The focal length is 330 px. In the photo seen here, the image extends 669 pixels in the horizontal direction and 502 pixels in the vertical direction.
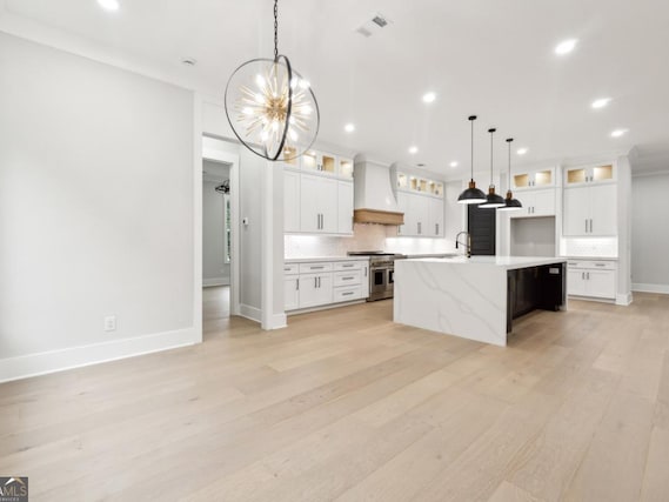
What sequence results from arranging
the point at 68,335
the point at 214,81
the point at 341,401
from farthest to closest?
the point at 214,81
the point at 68,335
the point at 341,401

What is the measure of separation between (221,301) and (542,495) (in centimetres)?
561

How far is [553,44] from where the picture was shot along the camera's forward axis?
283 cm

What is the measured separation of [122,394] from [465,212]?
304 inches

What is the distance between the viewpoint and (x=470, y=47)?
2894mm

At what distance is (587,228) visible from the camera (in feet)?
21.3

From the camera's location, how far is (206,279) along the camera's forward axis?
8506mm

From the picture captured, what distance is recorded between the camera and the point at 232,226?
16.6 feet

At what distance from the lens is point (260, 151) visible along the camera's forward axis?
4277 millimetres

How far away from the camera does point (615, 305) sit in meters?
5.90

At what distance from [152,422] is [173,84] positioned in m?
3.10

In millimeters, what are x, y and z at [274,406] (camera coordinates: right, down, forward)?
(-399, 1027, 2179)

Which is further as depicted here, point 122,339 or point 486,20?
point 122,339

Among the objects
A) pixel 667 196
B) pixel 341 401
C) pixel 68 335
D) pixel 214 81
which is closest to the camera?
pixel 341 401

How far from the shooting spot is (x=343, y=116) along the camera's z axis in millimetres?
4593

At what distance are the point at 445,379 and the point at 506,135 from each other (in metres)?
4.28

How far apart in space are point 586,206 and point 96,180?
7866 millimetres

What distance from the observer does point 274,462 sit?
1616 millimetres

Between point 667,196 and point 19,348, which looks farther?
point 667,196

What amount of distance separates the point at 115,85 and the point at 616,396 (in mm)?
4781

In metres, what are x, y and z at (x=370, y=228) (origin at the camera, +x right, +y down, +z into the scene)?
(0.77, -0.48, 7.11)

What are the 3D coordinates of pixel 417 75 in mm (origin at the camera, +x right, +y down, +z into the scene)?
(853, -1797, 3406)

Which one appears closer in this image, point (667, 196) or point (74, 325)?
point (74, 325)
